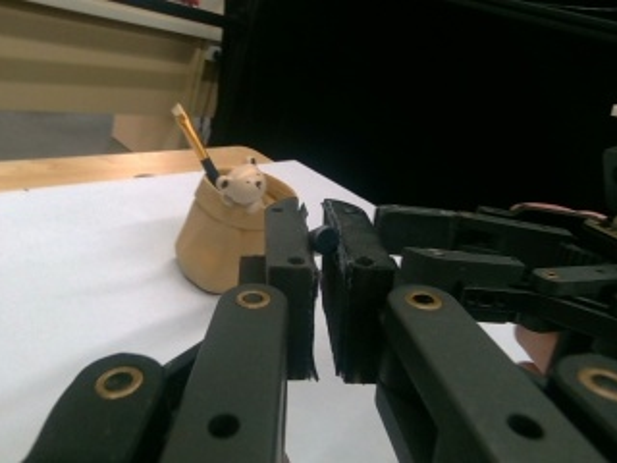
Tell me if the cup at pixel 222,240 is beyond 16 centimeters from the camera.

yep

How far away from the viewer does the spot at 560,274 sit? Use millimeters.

about 157 millimeters

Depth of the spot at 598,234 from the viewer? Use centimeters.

about 18.8 centimeters

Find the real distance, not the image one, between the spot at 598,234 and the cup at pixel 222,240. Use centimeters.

about 21.2 centimeters

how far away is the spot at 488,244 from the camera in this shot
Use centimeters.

about 20.0 centimeters

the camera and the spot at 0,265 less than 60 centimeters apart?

yep

